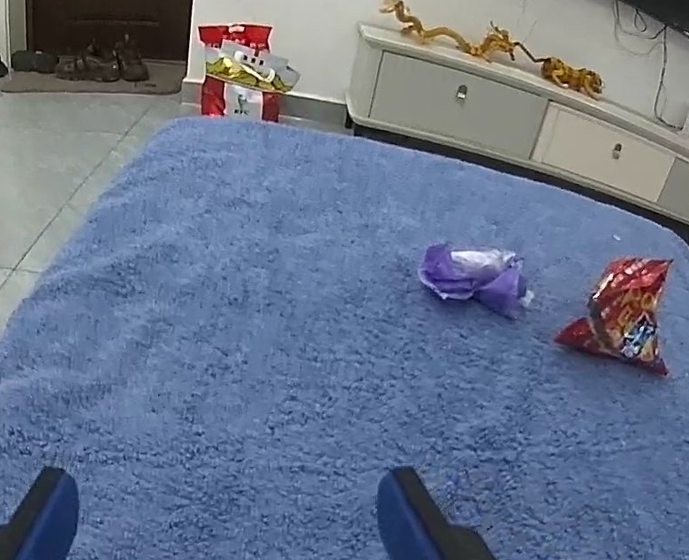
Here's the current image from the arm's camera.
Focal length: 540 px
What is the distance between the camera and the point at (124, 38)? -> about 85.7 in
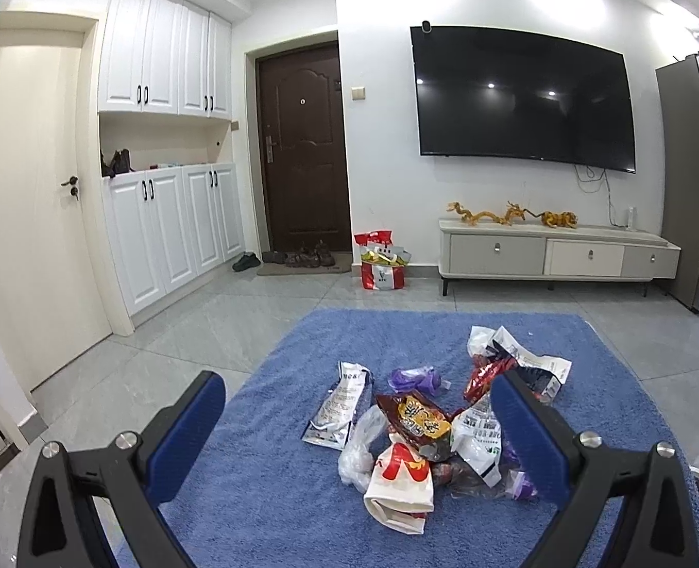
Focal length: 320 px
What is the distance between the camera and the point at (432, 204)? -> about 75.4 in
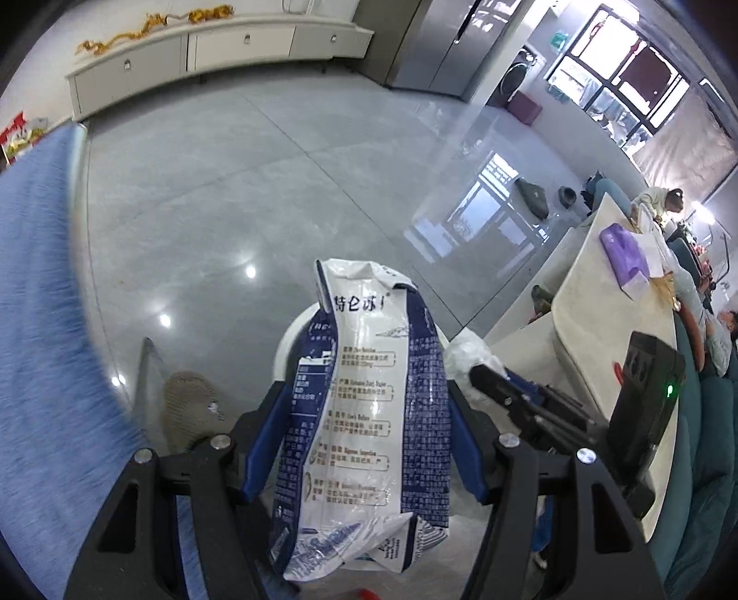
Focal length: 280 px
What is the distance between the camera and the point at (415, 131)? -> about 47.6 in
